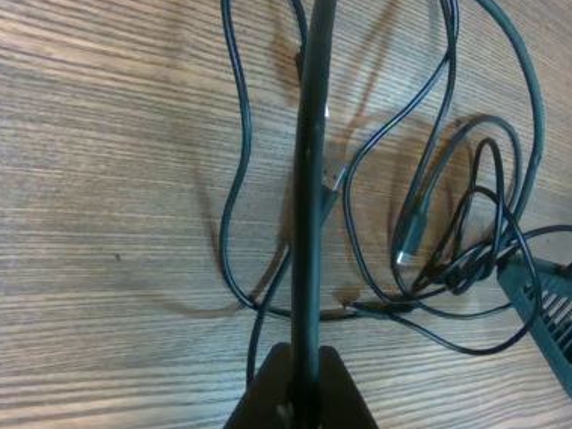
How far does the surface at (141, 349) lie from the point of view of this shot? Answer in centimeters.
approximately 22.6 centimeters
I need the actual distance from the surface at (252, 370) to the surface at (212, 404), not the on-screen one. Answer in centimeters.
approximately 2.7 centimeters
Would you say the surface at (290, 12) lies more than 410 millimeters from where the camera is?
no
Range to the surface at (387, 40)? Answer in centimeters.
approximately 24.1 centimeters
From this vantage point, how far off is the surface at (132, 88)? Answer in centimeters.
approximately 18.7 centimeters
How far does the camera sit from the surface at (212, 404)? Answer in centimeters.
approximately 26.0 centimeters
